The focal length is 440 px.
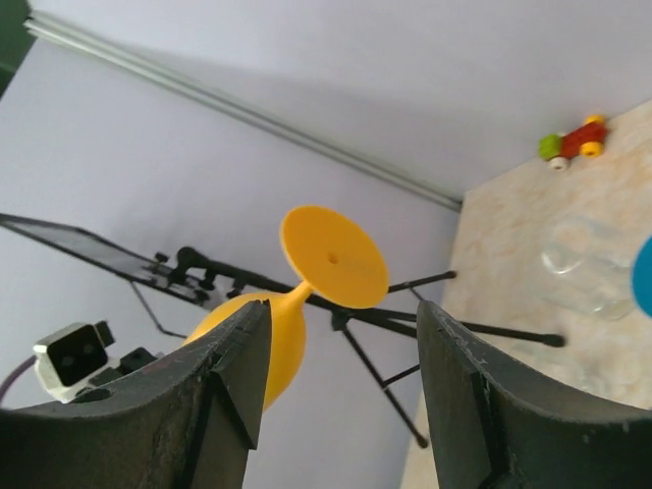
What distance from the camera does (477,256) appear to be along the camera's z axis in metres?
0.87

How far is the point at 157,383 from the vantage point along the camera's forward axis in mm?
81

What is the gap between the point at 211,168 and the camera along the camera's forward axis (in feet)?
2.96

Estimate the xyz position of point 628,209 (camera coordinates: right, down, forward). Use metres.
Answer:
(0.404, -0.047, 0.560)

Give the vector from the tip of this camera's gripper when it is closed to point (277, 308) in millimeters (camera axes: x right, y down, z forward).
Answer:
(-36, 19, 135)

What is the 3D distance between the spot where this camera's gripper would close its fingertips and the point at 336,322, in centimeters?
56.0

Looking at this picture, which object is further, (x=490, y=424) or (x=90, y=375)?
(x=90, y=375)

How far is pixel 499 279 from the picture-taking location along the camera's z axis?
0.77 m

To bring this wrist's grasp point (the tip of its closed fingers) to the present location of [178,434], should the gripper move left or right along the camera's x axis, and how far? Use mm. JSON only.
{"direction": "left", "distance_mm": 29}

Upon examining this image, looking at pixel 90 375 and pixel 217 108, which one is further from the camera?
pixel 217 108

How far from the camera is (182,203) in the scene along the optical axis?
87.1cm

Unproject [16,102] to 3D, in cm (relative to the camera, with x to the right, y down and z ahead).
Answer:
(-56.0, -25.8, 82.9)

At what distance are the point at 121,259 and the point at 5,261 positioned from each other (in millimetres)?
369

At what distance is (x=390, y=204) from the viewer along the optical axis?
1.00 metres

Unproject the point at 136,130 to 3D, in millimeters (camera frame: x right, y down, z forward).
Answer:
(-366, -220, 874)

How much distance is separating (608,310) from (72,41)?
39.36 inches

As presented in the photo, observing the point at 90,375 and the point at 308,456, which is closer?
the point at 90,375

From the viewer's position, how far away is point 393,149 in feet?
3.04

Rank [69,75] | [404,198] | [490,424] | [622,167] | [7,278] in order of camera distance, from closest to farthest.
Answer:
[490,424], [622,167], [7,278], [69,75], [404,198]

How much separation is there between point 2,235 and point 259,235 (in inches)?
17.16

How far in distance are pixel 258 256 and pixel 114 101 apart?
40.6cm

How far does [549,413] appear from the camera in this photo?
0.190 ft

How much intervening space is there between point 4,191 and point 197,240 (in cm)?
33.1

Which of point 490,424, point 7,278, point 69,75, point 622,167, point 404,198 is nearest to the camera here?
point 490,424

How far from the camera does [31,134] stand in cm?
82.4

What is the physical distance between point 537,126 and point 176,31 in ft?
2.10

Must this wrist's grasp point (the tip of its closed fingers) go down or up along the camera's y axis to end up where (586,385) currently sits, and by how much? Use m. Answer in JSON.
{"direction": "down", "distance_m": 0.156}
